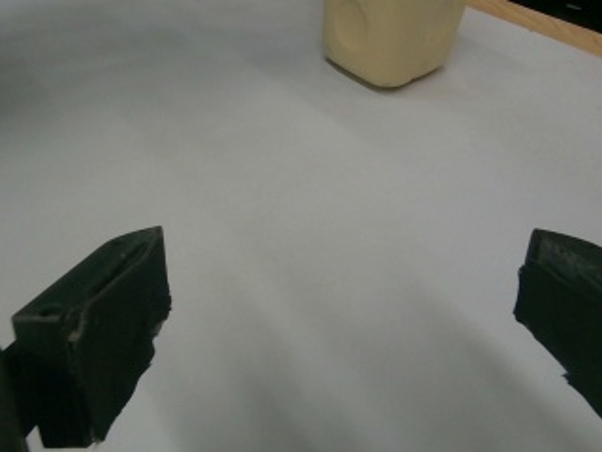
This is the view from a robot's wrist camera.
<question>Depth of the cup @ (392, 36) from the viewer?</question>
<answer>about 26.6 cm</answer>
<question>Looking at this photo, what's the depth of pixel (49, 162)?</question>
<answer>about 25.1 cm</answer>
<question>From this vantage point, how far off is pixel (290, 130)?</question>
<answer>about 27.1 cm</answer>
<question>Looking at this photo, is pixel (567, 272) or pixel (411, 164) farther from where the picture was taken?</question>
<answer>pixel (411, 164)</answer>
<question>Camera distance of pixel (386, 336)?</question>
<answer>about 17.7 cm</answer>
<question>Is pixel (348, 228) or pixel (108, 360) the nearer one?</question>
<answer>pixel (108, 360)</answer>
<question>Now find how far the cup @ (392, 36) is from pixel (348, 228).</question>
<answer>about 13.9 cm</answer>
